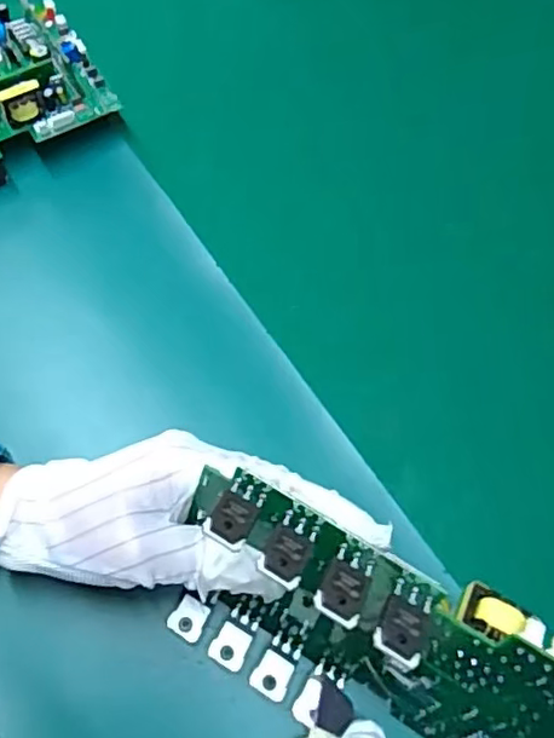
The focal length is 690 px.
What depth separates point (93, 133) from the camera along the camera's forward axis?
43.9cm

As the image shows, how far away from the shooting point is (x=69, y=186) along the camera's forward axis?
432mm

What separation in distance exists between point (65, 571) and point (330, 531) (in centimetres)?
11.3

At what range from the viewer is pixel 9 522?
11.41 inches

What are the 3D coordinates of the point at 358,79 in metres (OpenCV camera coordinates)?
(0.076, -0.277, 0.652)

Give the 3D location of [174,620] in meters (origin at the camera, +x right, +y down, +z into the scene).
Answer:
(-0.049, 0.116, 0.330)

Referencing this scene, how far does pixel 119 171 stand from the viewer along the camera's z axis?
0.44m

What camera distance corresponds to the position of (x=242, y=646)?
33.1cm

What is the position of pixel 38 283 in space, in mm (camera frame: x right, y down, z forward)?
(-151, -54, 415)

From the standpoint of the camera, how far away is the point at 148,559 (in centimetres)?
27.8

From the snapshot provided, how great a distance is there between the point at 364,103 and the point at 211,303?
0.35m

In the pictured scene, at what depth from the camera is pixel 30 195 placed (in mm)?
426

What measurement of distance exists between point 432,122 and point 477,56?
6.7 cm

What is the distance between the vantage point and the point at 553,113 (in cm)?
61.0

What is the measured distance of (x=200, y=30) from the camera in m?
0.62

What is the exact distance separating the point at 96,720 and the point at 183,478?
0.13 m

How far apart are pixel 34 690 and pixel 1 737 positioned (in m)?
0.02

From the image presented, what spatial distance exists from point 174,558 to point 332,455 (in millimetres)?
134
